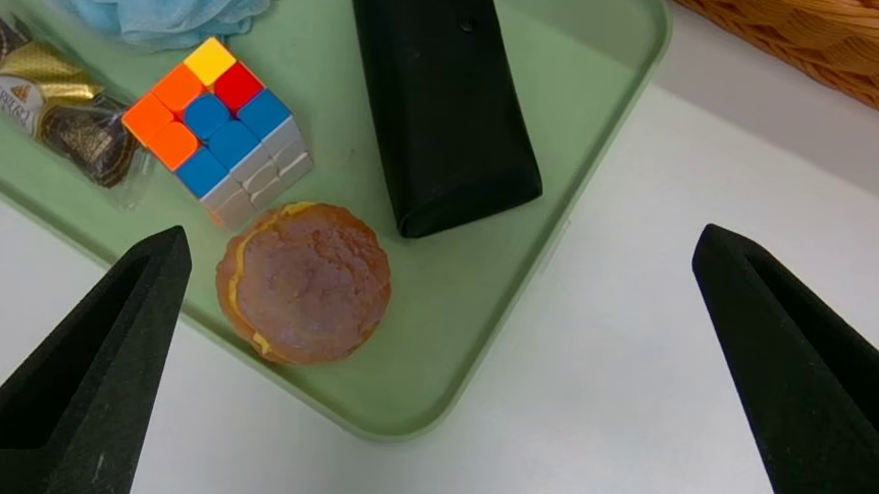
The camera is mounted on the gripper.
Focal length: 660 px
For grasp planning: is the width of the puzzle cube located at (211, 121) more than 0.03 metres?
Yes
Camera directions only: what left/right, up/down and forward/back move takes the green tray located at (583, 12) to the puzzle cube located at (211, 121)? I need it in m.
Left: 0.179 metres, down: 0.070 metres and back: 0.057 metres
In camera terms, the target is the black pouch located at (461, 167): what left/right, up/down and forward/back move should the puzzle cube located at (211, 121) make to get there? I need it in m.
Right: 0.110 metres, down: 0.019 metres and forward: 0.009 metres
